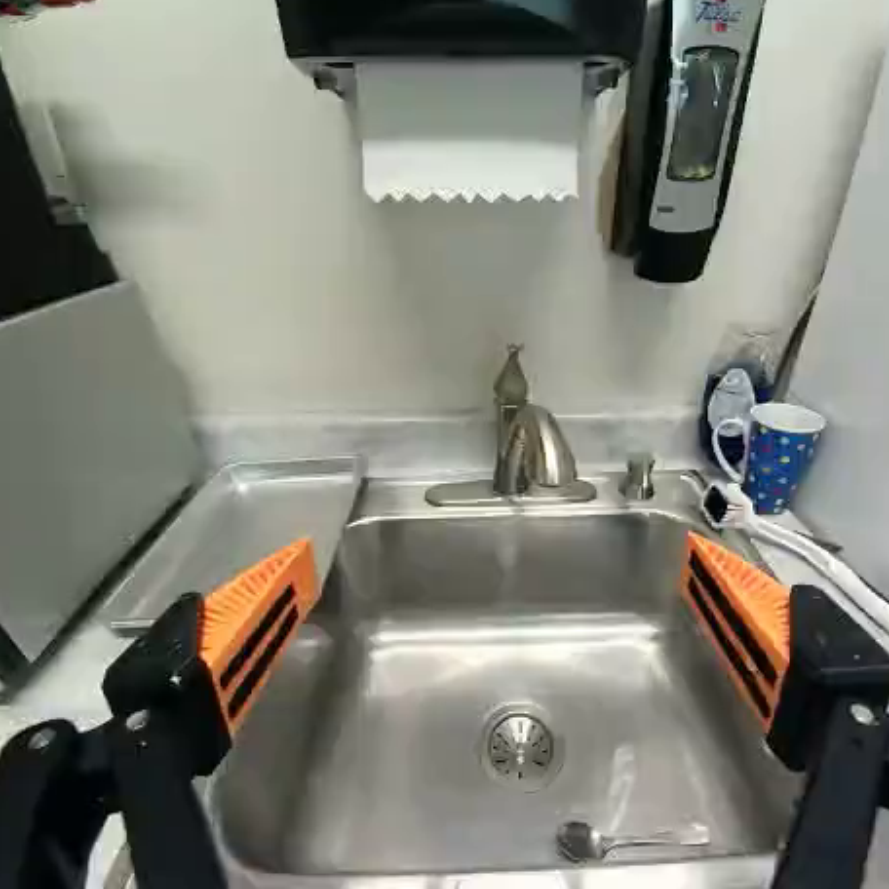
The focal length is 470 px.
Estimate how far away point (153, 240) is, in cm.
60.4
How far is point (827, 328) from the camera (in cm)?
60.3
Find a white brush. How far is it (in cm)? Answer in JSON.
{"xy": [726, 507], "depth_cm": 61.3}
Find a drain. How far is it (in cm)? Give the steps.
Pixel: (519, 743)
Edge pixels: (483, 735), (558, 763)
Size in pixels = sqrt((558 - 483)^2 + (763 - 735)^2) = 80 px
Real size ≈ 10.0 cm
Depth = focal length * real size / size in pixels = 470 * 10.0 / 80 = 58.8 cm
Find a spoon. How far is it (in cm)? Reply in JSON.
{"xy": [579, 841], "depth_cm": 50.4}
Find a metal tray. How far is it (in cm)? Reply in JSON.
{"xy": [258, 507], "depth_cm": 68.1}
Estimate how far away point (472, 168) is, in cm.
42.3
